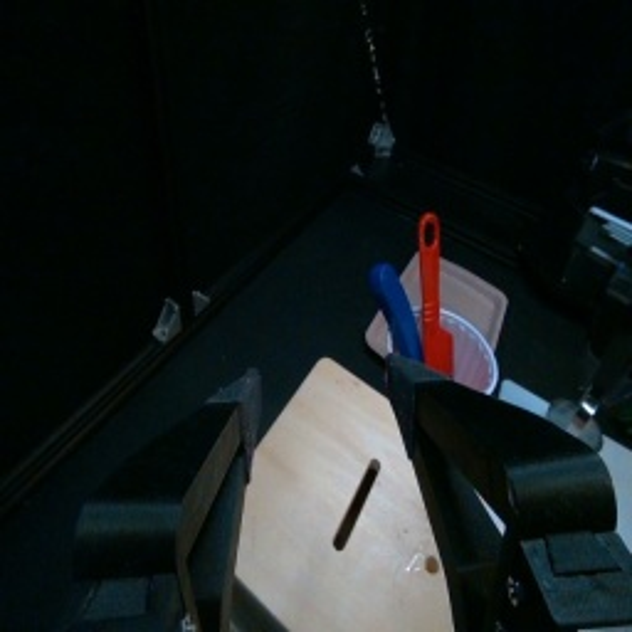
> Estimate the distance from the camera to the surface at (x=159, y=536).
6 cm
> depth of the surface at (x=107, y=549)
6 cm
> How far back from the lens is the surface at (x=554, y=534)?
7 cm
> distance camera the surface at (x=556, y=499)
6 cm
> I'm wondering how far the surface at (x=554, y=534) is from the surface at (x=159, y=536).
7 cm
